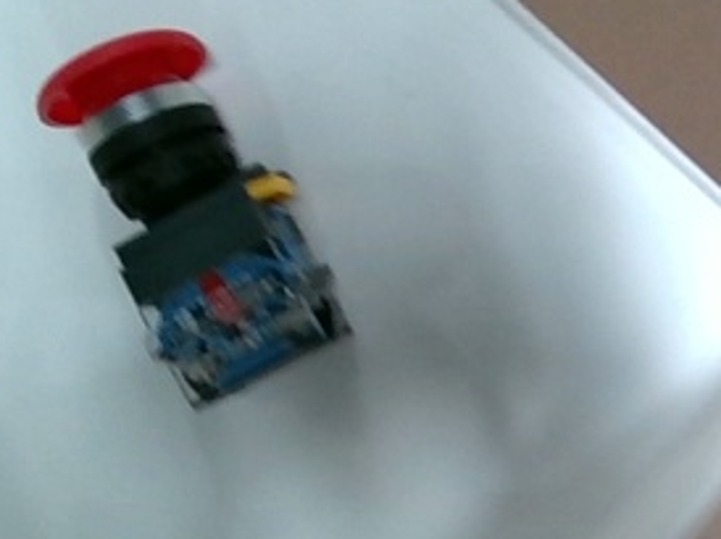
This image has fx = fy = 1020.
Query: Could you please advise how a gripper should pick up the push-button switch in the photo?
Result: Grip it gently around the sturdy middle of its body, avoiding pressing the cap or straining the contacts.
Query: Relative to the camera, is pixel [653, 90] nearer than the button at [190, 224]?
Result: no
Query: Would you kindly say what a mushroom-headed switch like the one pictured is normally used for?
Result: Stopping a machine in an emergency.
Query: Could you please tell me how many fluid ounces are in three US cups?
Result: There are 24 US fluid ounces in three US cups.
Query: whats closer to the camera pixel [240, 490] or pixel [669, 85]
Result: pixel [240, 490]
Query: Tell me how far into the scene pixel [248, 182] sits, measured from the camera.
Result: roughly 231 millimeters
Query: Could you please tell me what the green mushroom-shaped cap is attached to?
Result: The cap is actually red; it's attached to a switch body.
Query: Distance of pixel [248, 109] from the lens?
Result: roughly 257 millimeters
